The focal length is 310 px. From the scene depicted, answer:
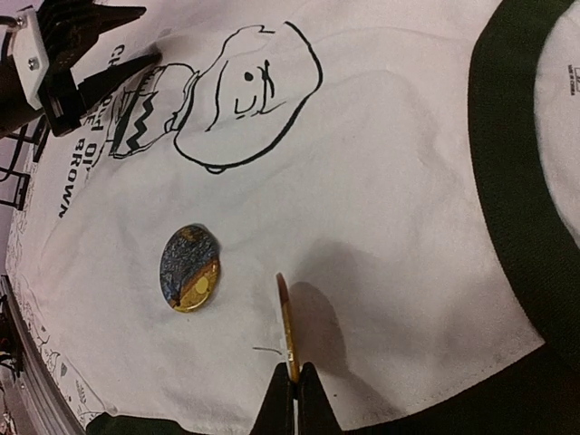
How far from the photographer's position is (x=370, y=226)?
0.107 m

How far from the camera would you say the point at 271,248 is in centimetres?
12.7

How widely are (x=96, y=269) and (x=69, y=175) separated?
0.146 metres

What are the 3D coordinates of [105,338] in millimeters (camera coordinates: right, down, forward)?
(-135, 89, 185)

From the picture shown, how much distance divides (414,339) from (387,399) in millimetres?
24

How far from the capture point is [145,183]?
18.6cm

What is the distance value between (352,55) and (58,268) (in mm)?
324

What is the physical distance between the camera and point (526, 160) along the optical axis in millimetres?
80

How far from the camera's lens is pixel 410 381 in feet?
0.290

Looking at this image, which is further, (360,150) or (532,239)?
(360,150)

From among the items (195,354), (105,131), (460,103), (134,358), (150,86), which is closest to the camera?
(460,103)

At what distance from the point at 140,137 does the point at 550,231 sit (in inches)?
9.38

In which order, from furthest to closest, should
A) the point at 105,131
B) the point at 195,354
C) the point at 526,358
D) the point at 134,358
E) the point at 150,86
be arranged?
the point at 105,131
the point at 150,86
the point at 134,358
the point at 195,354
the point at 526,358

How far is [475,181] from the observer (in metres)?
0.090

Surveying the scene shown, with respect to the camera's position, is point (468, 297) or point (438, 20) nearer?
point (468, 297)

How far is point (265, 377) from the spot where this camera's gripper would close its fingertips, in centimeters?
3.0

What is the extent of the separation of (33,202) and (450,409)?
0.537 metres

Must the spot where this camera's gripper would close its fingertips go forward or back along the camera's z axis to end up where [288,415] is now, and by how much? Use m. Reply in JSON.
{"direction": "back", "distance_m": 0.029}

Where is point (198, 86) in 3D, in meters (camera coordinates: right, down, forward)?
(-0.059, -0.082, 0.178)

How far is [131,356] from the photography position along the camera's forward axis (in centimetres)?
16.4

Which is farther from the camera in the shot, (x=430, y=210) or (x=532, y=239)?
(x=430, y=210)

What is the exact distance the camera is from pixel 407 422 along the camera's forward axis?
0.085m

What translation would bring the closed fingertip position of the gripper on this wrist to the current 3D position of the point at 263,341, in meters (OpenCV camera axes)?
(-0.013, -0.001, 0.027)

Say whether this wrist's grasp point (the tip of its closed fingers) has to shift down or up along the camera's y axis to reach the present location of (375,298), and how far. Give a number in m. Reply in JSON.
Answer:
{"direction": "up", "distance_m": 0.025}

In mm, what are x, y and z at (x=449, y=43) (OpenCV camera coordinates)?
(65, -71, 103)

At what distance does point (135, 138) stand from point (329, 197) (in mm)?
165

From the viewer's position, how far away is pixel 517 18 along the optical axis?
0.088m
